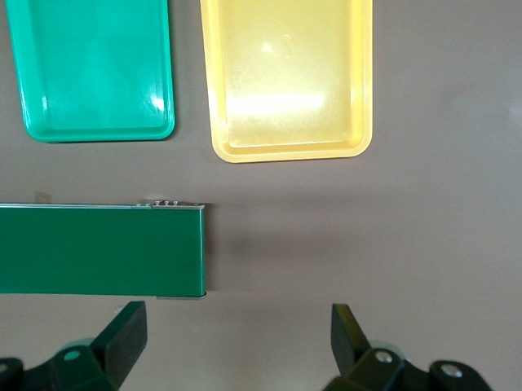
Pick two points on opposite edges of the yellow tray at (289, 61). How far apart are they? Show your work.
True span ≈ 26.3 cm
Edges: (207, 81), (371, 81)
Span in the image = 371 - 207 = 164 px
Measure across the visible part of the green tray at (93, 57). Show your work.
True span ≈ 25.2 cm
Edges: (17, 71), (171, 67)
Span in the image = sqrt((171 - 17)^2 + (71 - 67)^2) = 154 px
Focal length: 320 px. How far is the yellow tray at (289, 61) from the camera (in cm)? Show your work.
Depth = focal length * true span / span in the image = 320 * 26.3 / 164 = 51.3 cm
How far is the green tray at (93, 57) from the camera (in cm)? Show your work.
Depth = focal length * true span / span in the image = 320 * 25.2 / 154 = 52.4 cm
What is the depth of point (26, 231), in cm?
50.8
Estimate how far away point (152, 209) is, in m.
0.500
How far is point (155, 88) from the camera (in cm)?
53.2
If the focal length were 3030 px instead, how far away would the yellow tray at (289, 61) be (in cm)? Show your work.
Depth = focal length * true span / span in the image = 3030 * 26.3 / 164 = 485.9 cm
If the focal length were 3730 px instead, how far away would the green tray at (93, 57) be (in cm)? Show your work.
Depth = focal length * true span / span in the image = 3730 * 25.2 / 154 = 610.4 cm
